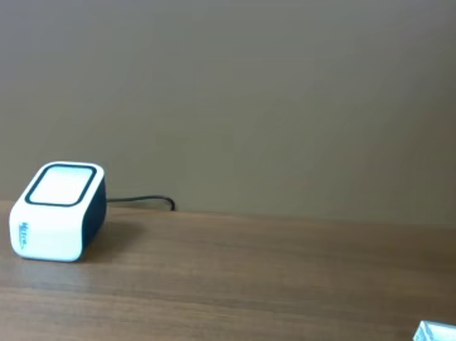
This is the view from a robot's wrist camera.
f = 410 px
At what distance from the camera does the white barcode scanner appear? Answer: 19 in
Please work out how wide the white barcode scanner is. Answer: 4 in
